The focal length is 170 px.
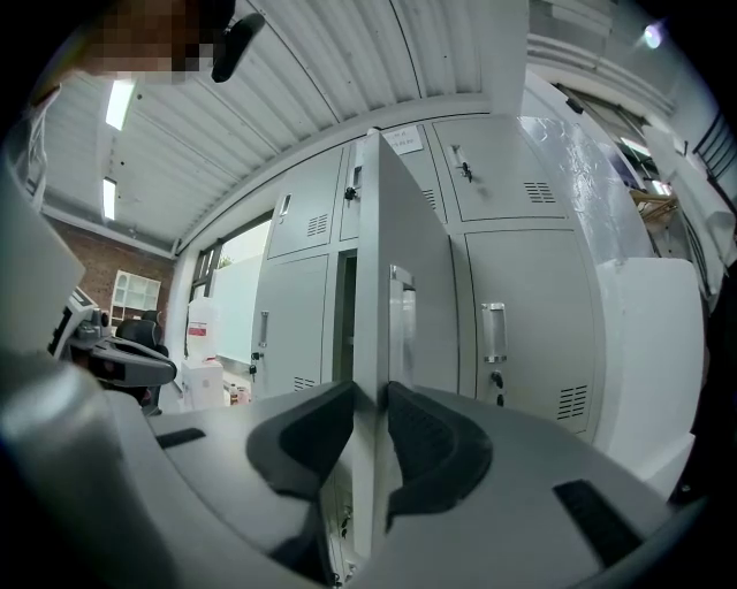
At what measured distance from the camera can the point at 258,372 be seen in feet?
1.496

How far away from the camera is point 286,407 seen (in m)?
0.066

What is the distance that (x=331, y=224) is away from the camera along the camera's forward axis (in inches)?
18.00

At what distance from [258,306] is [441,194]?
0.612 meters

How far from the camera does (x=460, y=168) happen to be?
35.1 cm

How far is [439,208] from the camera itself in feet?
1.155

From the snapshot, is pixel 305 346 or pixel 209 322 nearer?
pixel 305 346

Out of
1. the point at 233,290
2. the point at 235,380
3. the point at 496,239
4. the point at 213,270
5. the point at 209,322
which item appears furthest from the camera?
the point at 213,270

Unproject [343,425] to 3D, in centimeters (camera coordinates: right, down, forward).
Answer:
(-1.7, 8.1, 9.4)

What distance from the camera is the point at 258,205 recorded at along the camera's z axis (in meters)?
1.797

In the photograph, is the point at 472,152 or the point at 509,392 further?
the point at 472,152

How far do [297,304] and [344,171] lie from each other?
0.441 meters

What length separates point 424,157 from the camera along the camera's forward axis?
0.395m

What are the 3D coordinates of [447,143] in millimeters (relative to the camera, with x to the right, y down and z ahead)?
(220, -437, 378)

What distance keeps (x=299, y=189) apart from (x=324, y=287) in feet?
1.393

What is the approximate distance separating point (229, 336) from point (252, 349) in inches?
78.34

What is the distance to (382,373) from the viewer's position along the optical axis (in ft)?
0.360
